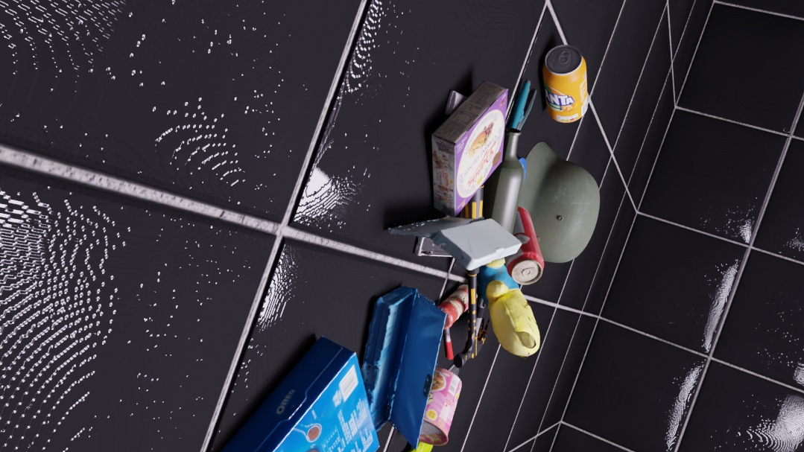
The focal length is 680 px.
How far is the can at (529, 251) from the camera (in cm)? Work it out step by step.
Edge pixels: (529, 213), (516, 282)
True size: about 12.9 cm
Size in pixels = sqrt((529 - 516)^2 + (282 - 213)^2) = 70 px
Depth = focal length * true size / size in pixels = 680 * 12.9 / 70 = 125.3 cm
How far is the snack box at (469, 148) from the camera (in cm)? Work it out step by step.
Edge pixels: (508, 95), (433, 193)
True size: about 18.0 cm
Size in pixels = sqrt((508 - 433)^2 + (193 - 95)^2) = 123 px
Depth = focal length * true size / size in pixels = 680 * 18.0 / 123 = 99.5 cm
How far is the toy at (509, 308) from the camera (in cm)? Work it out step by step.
Edge pixels: (490, 263), (527, 357)
True size: about 18.9 cm
Size in pixels = sqrt((527 - 490)^2 + (357 - 263)^2) = 101 px
Depth = focal length * true size / size in pixels = 680 * 18.9 / 101 = 127.2 cm
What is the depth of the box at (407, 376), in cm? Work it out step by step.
Edge pixels: (405, 286), (378, 431)
True size: about 21.4 cm
Size in pixels = sqrt((405 - 378)^2 + (431 - 286)^2) = 147 px
Depth = focal length * true size / size in pixels = 680 * 21.4 / 147 = 99.0 cm
